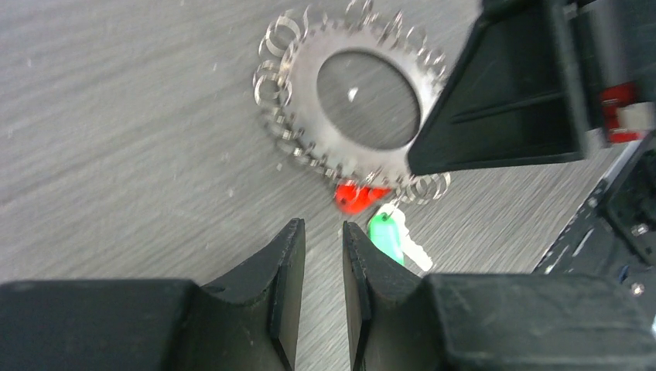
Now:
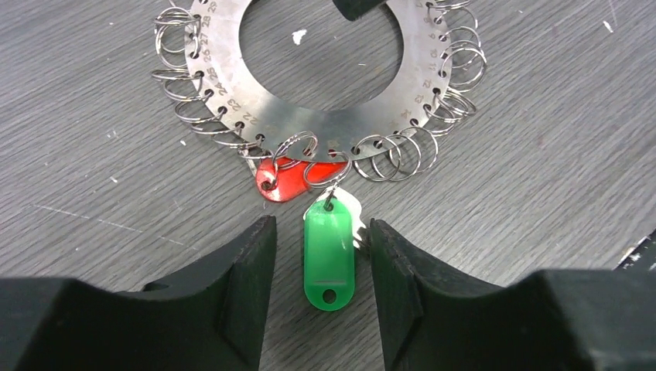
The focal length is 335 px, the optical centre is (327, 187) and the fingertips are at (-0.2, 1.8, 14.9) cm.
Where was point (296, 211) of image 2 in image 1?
[361, 221]
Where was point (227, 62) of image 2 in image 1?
[310, 108]
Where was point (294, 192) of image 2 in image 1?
[360, 208]
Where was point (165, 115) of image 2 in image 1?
[264, 144]
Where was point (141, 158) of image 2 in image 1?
[249, 176]
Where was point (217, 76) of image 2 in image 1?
[306, 119]
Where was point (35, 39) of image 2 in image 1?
[153, 75]
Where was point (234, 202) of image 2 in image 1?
[320, 214]
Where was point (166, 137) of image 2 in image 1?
[266, 162]
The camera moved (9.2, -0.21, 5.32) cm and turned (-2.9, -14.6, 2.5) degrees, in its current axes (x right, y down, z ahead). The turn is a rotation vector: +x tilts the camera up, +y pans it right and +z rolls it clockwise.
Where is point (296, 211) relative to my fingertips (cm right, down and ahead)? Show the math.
Match in image 1: (361, 221)
Lens distortion: small
Without the rotation = (361, 221) rotated by (2.9, 14.6, -2.5) degrees = (452, 202)
Disparity in x = 452 - 296 = 156 px
Pixels from centre = 452 - 327 = 125 px
Depth = (focal length * move right - pixels from centre * move ahead) / disparity = (335 * 9.2 - 125 * 5.32) / 156 = (3082 - 665) / 156 = 2417 / 156 = 15.5 cm
Right of the camera = (x - centre x) * depth / focal length = (296 - 327) * 15.5 / 335 = -1.4 cm
Down from the camera = (y - centre y) * depth / focal length = (211 - 187) * 15.5 / 335 = 1.1 cm
Offset = (right, down, depth) - fingertips = (-1.4, 1.1, 15.5) - (-0.2, 1.8, 14.9) = (-1.2, -0.7, 0.6) cm
Between the fingers? maybe
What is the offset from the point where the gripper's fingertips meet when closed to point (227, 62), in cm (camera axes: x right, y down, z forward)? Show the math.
Match in image 1: (310, 108)
Lens distortion: small
Without the rotation = (310, 108) rotated by (2.9, 14.6, -2.5) degrees = (393, 87)
Disparity in x = 393 - 227 = 166 px
Pixels from centre = 393 - 327 = 66 px
Depth = (focal length * move right - pixels from centre * move ahead) / disparity = (335 * 9.2 - 66 * 5.32) / 166 = (3082 - 351.12) / 166 = 2730.88 / 166 = 16.5 cm
Right of the camera = (x - centre x) * depth / focal length = (227 - 327) * 16.5 / 335 = -4.9 cm
Down from the camera = (y - centre y) * depth / focal length = (62 - 187) * 16.5 / 335 = -6.2 cm
Offset = (right, down, depth) - fingertips = (-4.9, -6.2, 16.5) - (-0.2, 1.8, 14.9) = (-4.7, -8.0, 1.6) cm
Between the fingers? no
